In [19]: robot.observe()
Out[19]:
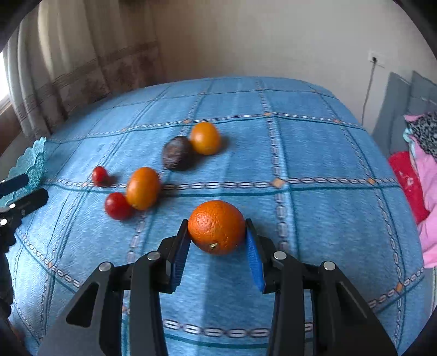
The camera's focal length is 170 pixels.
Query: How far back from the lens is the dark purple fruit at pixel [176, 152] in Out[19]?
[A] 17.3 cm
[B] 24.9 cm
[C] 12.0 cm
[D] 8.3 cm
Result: [A] 17.3 cm
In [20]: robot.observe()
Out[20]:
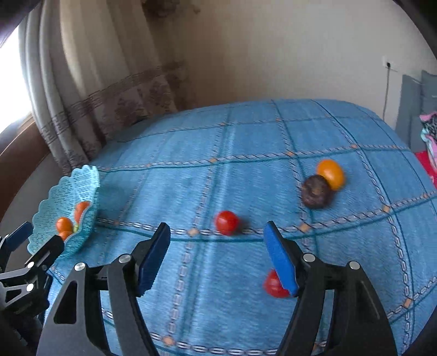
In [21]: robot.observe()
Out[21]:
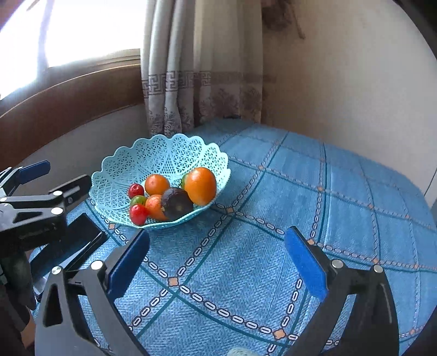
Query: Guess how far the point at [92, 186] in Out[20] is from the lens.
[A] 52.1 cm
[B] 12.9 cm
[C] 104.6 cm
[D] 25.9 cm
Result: [D] 25.9 cm
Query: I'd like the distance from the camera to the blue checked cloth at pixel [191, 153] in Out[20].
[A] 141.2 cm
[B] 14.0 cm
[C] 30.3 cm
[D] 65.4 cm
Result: [C] 30.3 cm
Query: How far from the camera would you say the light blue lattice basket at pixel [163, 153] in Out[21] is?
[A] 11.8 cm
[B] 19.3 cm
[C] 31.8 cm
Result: [C] 31.8 cm
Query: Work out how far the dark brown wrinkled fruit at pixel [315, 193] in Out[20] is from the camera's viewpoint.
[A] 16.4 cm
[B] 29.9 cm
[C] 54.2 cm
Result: [A] 16.4 cm
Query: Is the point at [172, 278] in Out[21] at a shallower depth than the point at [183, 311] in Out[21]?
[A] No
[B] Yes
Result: [A] No
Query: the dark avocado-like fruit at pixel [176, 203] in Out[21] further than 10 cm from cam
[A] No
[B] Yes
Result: [B] Yes
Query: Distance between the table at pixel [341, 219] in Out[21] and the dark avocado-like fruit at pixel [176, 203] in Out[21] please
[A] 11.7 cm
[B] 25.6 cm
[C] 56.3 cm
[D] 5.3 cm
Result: [B] 25.6 cm
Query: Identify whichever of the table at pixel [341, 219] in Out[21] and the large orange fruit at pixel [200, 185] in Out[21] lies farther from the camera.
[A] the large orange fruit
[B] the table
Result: [B] the table
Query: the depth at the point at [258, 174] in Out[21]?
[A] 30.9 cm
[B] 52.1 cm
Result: [A] 30.9 cm
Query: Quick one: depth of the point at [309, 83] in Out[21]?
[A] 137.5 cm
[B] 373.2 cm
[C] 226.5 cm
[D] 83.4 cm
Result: [D] 83.4 cm
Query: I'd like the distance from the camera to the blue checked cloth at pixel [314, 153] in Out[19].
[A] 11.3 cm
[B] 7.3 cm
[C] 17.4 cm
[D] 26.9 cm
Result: [C] 17.4 cm
